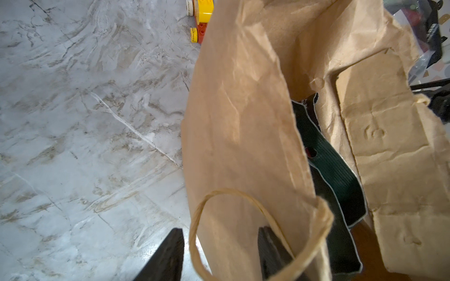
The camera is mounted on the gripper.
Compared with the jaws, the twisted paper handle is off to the right.
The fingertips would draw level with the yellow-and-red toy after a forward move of 33.0 cm.
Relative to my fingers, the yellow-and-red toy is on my left.
